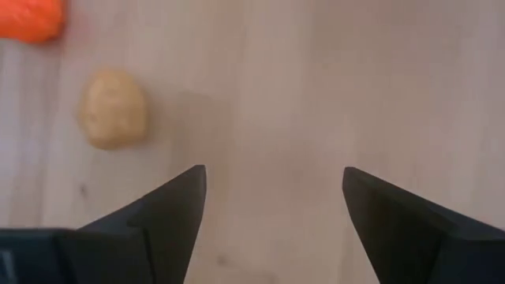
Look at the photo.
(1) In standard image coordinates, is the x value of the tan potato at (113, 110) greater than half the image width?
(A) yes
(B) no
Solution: B
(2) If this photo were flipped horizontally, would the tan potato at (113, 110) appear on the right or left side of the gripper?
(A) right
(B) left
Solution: A
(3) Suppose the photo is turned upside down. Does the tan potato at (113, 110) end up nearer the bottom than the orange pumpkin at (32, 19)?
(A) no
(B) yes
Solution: A
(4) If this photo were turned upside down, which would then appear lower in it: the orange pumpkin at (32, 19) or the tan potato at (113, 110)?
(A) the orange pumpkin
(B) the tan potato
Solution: A
